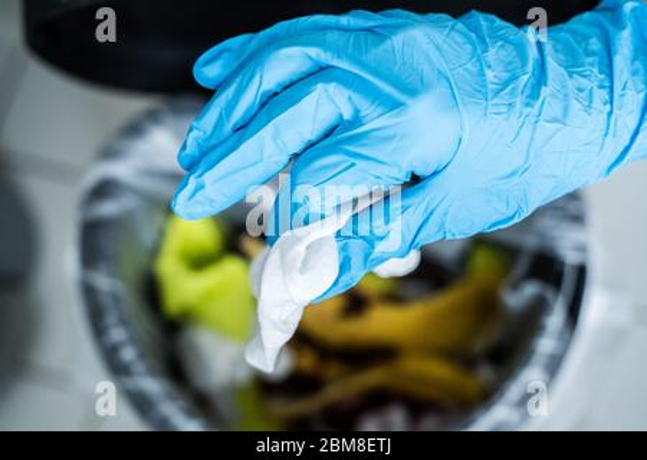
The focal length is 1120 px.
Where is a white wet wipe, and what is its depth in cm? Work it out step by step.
Pixel: (299, 282)
Endpoints: (245, 357), (351, 212)
Apparent size = √((351 - 245)² + (357 - 212)²) = 180 px
Physical size ≈ 7.8 cm
Distance from the camera = focal length × physical size / apparent size = 1120 × 7.8 / 180 = 48.5 cm
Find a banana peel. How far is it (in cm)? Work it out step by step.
Pixel: (391, 381)
Endpoints: (268, 404), (475, 375)
Apparent size = √((475 - 268)² + (404 - 375)²) = 209 px
Physical size ≈ 12.0 cm
Distance from the camera = focal length × physical size / apparent size = 1120 × 12.0 / 209 = 64.3 cm
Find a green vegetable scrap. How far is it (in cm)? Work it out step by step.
Pixel: (204, 278)
Endpoints: (168, 220), (242, 339)
Apparent size = √((242 - 168)² + (339 - 220)²) = 140 px
Physical size ≈ 8.1 cm
Distance from the camera = focal length × physical size / apparent size = 1120 × 8.1 / 140 = 64.8 cm
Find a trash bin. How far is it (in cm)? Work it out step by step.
Pixel: (148, 331)
Endpoints: (79, 258), (575, 318)
Apparent size = √((575 - 79)² + (318 - 258)²) = 500 px
Physical size ≈ 27.4 cm
Distance from the camera = focal length × physical size / apparent size = 1120 × 27.4 / 500 = 61.4 cm
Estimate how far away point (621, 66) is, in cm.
50.5
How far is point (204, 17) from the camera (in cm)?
58.3
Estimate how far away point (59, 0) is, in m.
0.526
